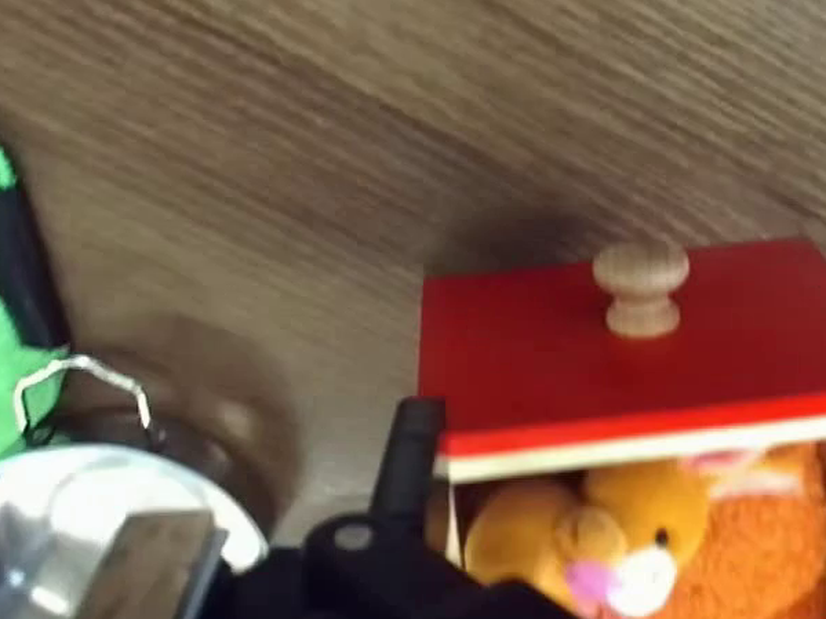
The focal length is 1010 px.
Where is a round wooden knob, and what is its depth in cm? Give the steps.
Pixel: (639, 272)
Opposite edges: (641, 243), (641, 337)
Size in pixels = 337 - 243 = 94 px
Real size ≈ 2.1 cm
Depth = focal length * real size / size in pixels = 1010 * 2.1 / 94 = 22.6 cm
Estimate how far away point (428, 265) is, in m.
0.299
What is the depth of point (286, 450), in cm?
32.3
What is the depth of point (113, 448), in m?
0.291
